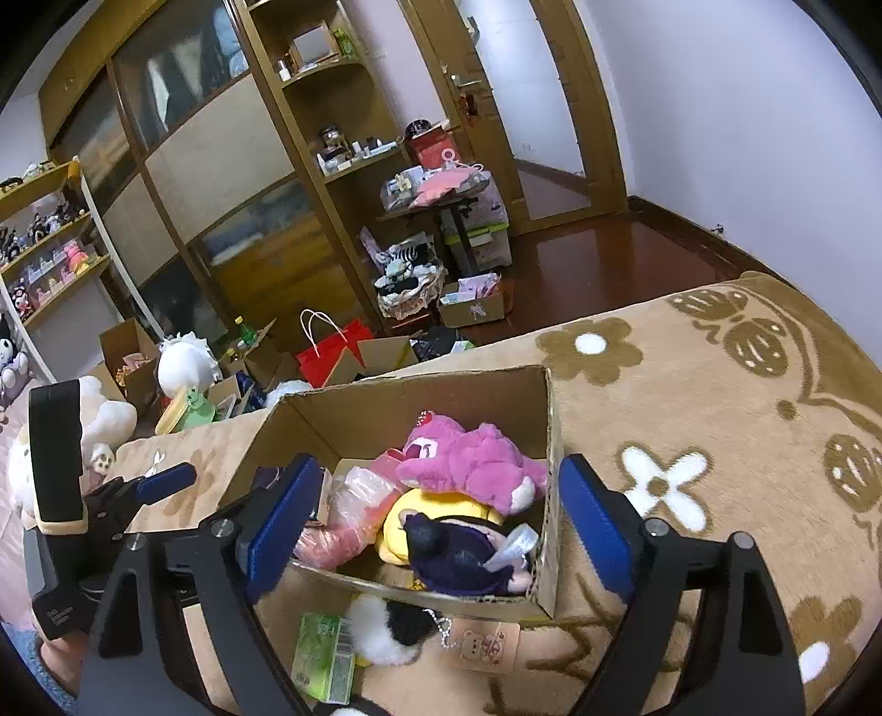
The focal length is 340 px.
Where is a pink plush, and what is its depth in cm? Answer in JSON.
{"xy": [479, 463], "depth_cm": 19.4}
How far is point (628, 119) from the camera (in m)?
1.269
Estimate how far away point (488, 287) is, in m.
1.199
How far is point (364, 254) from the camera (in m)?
1.299
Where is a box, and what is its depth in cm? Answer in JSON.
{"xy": [356, 421], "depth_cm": 29.5}
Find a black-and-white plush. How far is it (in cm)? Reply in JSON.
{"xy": [390, 632], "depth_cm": 17.2}
